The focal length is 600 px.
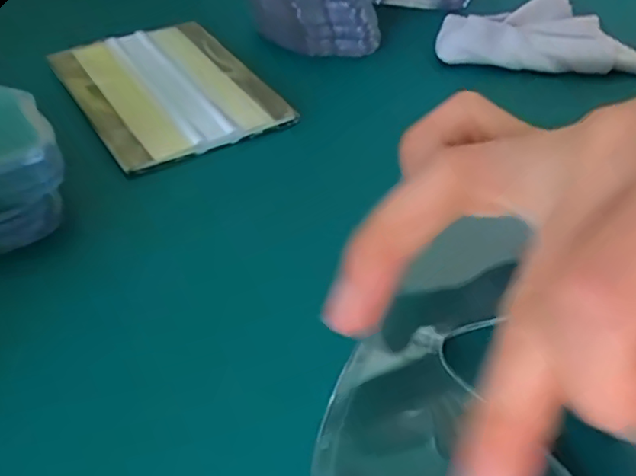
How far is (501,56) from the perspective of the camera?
29.0cm

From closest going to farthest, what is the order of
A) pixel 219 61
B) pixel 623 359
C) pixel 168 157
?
pixel 623 359 < pixel 168 157 < pixel 219 61

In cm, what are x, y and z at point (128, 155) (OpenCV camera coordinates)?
(-7.2, -3.1, 23.0)

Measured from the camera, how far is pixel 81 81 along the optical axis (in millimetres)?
264

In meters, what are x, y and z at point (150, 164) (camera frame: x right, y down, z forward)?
(-0.063, -0.028, 0.227)

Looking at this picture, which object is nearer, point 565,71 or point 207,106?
point 207,106

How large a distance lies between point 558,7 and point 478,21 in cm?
4.9

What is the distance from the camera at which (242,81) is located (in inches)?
10.63

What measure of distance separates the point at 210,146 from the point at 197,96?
0.110 feet

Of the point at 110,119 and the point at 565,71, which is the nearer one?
the point at 110,119

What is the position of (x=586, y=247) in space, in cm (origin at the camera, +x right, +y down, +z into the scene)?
(5.6, 0.2, 12.5)

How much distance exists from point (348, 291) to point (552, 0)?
23.4 centimetres

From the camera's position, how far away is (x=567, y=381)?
0.12 m

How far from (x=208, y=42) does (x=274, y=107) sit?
0.07 meters

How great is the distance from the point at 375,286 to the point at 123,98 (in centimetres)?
16.4

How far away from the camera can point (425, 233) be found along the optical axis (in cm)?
14.3

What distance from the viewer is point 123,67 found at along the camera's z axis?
27.3 cm

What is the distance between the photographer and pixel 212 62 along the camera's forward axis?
0.909 ft

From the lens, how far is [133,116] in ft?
0.81

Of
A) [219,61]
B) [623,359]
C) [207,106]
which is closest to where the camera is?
[623,359]

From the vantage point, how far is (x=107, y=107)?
25.0 cm

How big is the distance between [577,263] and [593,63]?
203 mm

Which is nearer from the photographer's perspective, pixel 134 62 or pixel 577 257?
pixel 577 257
